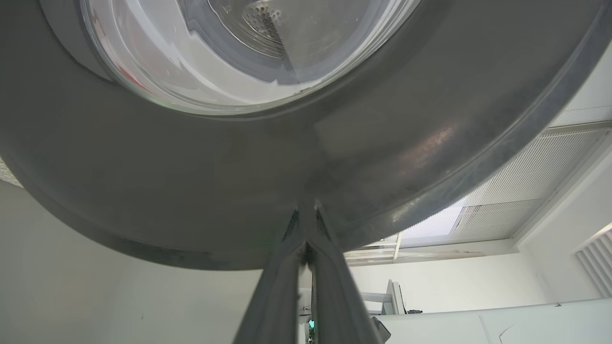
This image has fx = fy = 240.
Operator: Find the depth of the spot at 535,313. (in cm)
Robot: approx. 87.4 cm
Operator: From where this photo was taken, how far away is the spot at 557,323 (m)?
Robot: approx. 0.841 m
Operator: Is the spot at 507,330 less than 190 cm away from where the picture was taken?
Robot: yes
